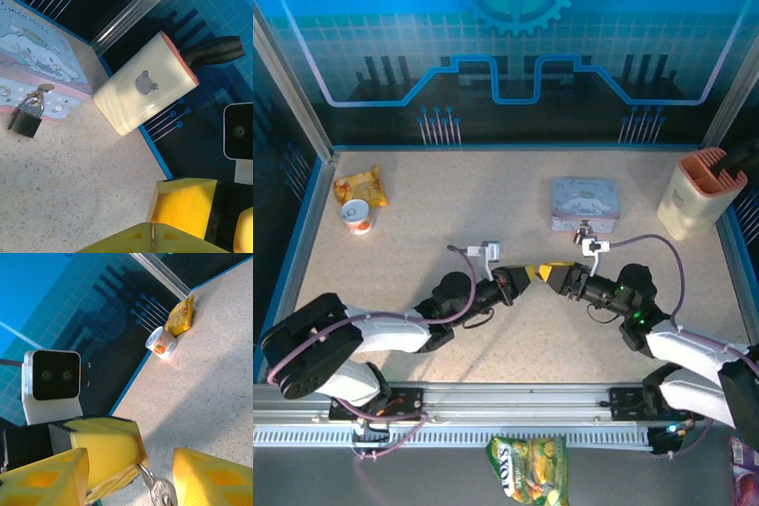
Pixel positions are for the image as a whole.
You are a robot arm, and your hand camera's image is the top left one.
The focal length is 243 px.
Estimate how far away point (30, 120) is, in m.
0.30
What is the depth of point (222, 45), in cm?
49.6
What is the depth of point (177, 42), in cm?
68.6
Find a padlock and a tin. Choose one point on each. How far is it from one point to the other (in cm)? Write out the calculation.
Padlock: pixel (27, 118), depth ≈ 29.9 cm
Tin: pixel (6, 56), depth ≈ 25.3 cm
Difference in the image plane ≈ 6.0 cm
Depth difference = 29.9 - 25.3 = 4.6 cm
Distance = √(difference in the image plane² + depth difference²) = √(6.0² + 4.6²) = 7.6 cm
